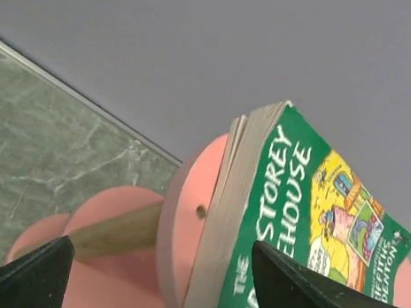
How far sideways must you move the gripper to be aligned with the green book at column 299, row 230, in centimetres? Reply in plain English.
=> Roughly 8.3 centimeters to the right.
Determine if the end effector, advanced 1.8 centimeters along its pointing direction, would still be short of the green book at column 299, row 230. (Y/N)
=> Y
